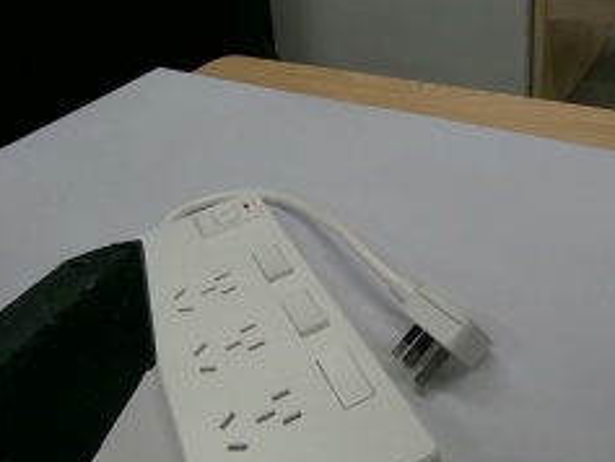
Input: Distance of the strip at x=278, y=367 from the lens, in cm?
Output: About 24.4 centimetres
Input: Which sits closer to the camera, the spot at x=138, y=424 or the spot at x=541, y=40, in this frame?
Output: The spot at x=138, y=424
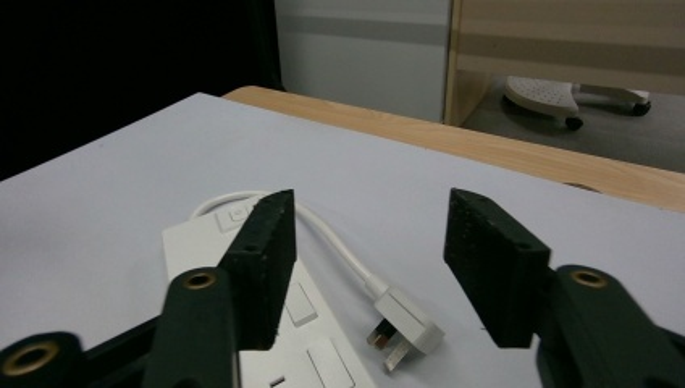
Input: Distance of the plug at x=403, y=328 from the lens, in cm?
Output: About 18.5 centimetres
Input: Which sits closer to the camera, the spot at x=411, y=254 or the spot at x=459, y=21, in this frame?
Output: The spot at x=411, y=254
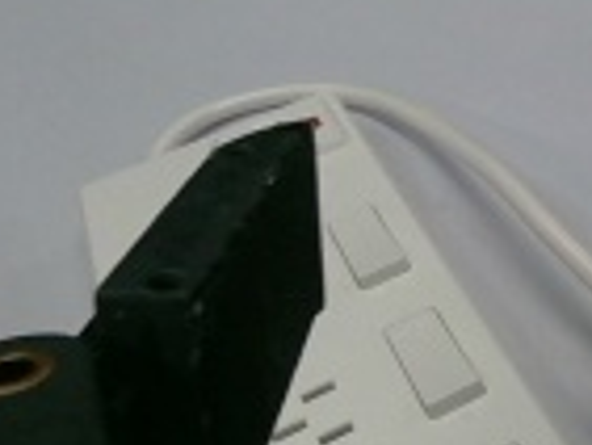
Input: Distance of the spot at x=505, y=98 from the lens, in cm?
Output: About 31.6 centimetres
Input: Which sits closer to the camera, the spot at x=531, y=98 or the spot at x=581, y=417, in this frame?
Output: The spot at x=581, y=417
